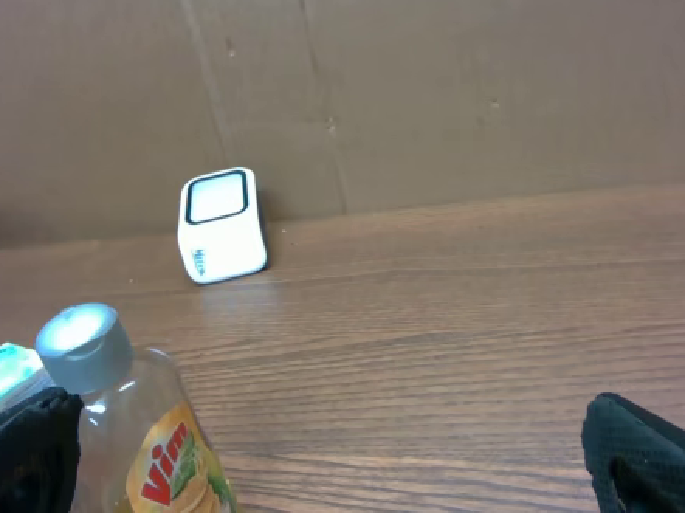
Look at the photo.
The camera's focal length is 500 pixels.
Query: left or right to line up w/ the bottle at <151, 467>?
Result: Hmm, left.
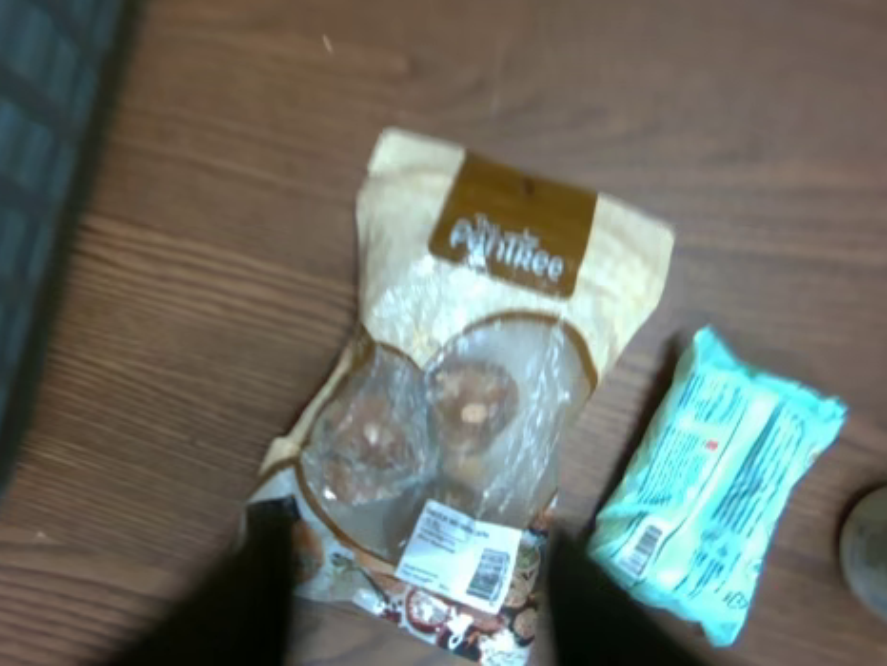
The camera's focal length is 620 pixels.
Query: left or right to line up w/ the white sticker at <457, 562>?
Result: Hmm, right.
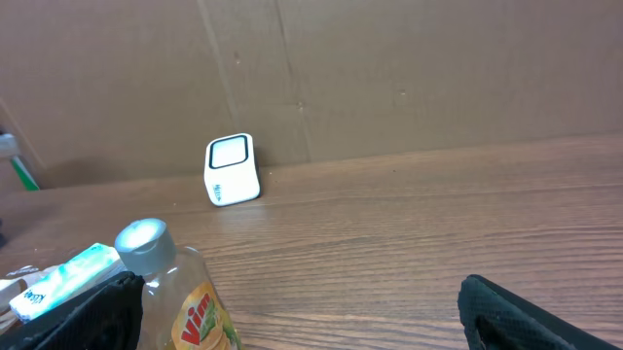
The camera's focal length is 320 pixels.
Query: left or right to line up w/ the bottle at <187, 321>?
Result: Hmm, left.
